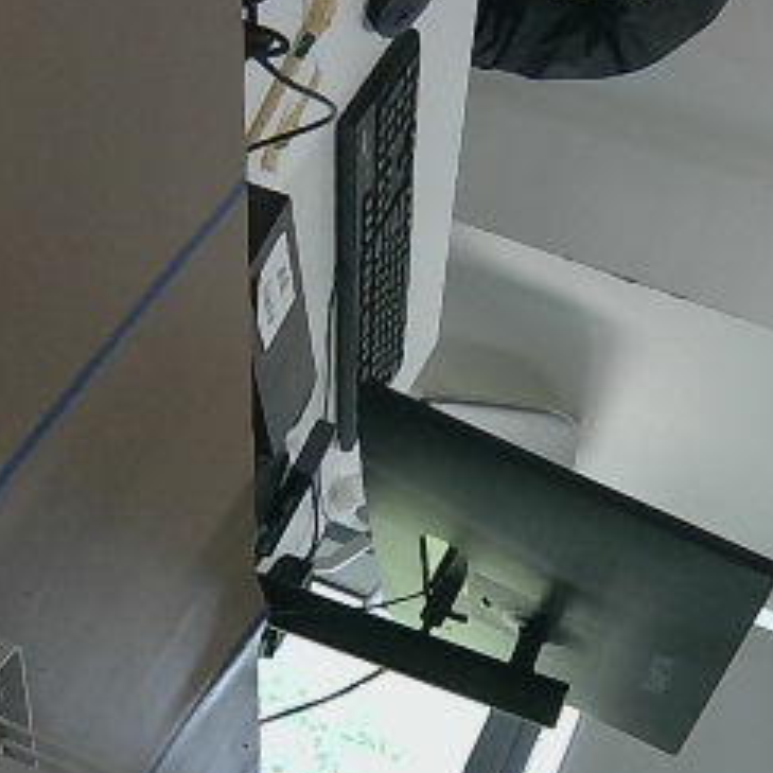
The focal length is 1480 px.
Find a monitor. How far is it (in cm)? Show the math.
Position in the image: (520, 561)
Endpoints: (368, 496), (730, 660)
Size in pixels = √((730 - 368)² + (660 - 496)²) = 397 px
Physical size ≈ 31.0 cm
Depth = focal length × physical size / size in pixels = 1480 × 31.0 / 397 = 115.6 cm
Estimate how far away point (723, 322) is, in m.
2.38
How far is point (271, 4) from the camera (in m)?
0.99
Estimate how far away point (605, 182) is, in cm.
249.5
